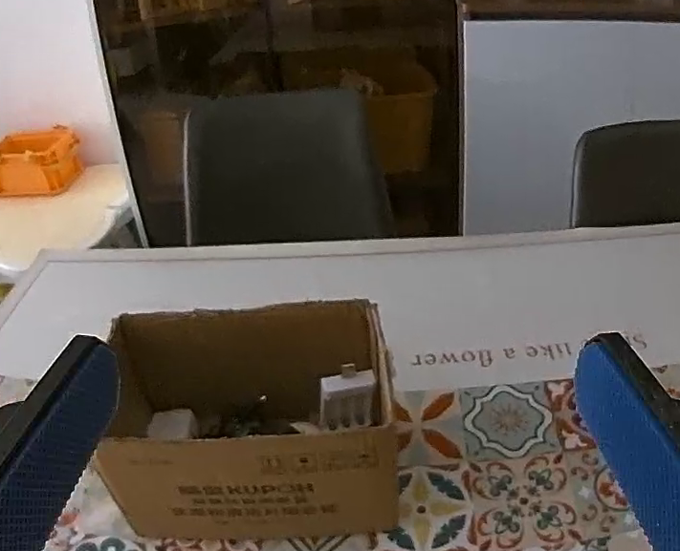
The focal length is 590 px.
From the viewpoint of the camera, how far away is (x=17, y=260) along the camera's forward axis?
53.64 inches

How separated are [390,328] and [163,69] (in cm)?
98.1

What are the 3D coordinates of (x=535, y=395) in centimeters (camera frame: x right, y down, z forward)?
(20.3, 13.2, 59.1)

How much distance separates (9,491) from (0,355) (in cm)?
74.1

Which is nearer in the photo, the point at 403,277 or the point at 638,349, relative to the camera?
the point at 638,349

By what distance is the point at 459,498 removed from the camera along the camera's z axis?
1.652ft

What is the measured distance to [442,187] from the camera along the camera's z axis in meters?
1.502

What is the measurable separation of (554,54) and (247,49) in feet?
2.305

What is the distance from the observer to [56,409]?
0.095 m

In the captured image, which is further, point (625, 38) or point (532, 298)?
point (625, 38)

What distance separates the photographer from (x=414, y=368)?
64.7cm

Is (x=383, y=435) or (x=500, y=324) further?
(x=500, y=324)

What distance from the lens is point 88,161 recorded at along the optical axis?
71.14 inches

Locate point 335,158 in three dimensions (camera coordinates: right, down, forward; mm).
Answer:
(-9, -226, 1124)

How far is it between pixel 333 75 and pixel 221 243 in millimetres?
509

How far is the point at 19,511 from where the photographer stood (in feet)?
0.264

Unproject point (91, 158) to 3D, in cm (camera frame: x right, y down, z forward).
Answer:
(-82.5, -36.3, 180.1)

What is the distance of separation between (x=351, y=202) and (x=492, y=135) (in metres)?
0.350

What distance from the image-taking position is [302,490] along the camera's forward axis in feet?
1.407

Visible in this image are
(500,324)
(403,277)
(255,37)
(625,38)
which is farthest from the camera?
(255,37)

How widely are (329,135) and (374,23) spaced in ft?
1.205

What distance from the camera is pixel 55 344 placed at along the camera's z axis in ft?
2.343

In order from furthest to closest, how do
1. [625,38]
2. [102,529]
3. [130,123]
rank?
1. [130,123]
2. [625,38]
3. [102,529]
